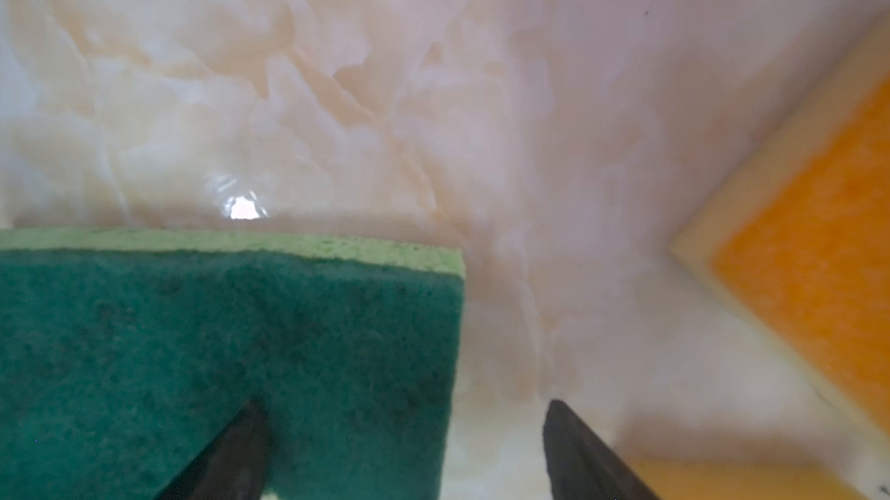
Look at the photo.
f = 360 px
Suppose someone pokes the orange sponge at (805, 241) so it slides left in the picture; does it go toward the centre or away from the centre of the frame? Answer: Toward the centre
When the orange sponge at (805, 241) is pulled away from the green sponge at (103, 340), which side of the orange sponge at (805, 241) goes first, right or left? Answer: Right
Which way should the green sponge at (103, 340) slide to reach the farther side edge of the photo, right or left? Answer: Right
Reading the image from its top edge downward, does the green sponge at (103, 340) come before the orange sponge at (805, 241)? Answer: No
